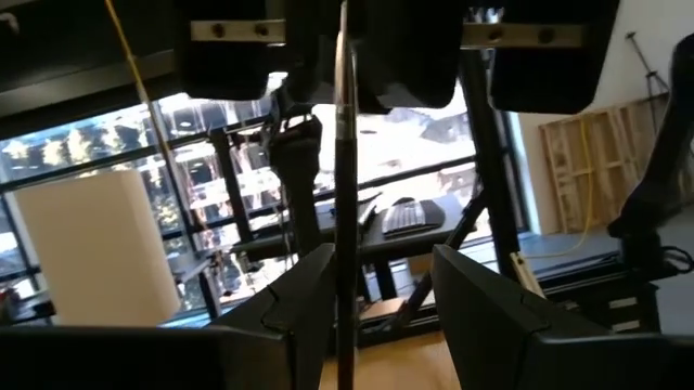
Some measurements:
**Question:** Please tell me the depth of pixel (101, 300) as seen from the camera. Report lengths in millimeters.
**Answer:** 511

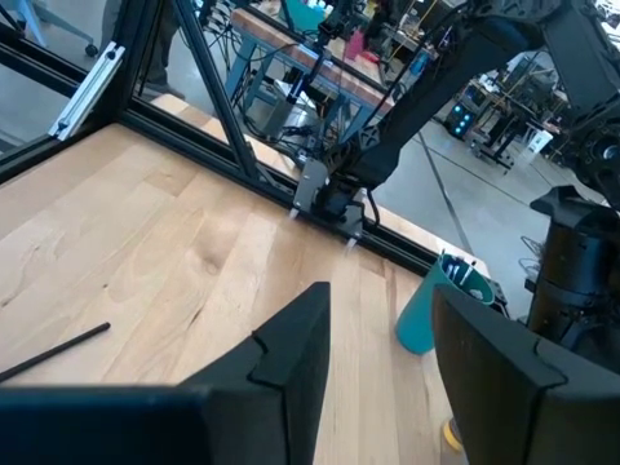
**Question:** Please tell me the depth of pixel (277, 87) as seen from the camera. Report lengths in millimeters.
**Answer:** 3344

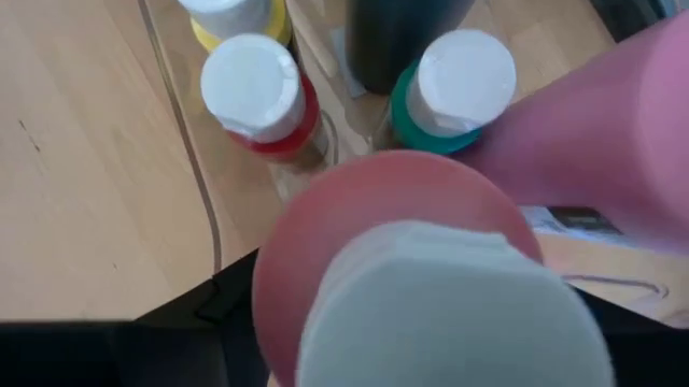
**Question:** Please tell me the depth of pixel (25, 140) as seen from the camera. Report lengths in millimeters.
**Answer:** 197

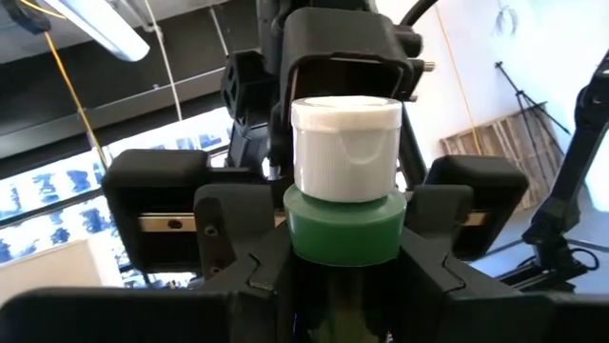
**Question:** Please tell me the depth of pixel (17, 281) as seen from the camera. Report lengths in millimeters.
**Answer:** 431

